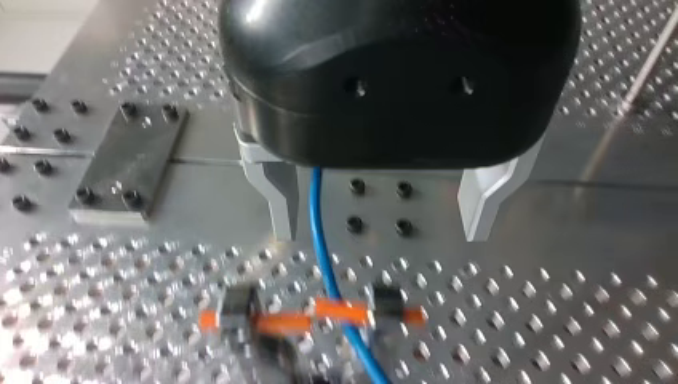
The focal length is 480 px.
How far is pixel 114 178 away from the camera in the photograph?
0.318 metres

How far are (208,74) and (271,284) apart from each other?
0.199m

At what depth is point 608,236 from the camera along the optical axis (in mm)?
294

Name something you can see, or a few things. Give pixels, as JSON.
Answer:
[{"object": "blue cable", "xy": [319, 232]}]

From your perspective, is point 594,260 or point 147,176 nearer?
point 594,260

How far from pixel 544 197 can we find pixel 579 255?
44mm

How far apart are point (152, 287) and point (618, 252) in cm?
27.0

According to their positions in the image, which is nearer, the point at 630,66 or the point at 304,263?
the point at 304,263

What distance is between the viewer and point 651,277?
0.277 metres

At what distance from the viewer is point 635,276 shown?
0.278 m

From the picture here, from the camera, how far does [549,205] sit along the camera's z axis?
0.309m

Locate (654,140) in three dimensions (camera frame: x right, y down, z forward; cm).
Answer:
(21.8, -4.7, 34.3)

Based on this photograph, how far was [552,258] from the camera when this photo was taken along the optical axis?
0.935 ft

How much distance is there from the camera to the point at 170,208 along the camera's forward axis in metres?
0.309

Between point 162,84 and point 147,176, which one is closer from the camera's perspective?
point 147,176

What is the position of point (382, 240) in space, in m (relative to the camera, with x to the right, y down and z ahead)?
(0.023, 0.020, 0.293)

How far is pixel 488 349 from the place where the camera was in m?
0.251

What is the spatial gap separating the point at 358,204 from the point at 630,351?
16.8 cm
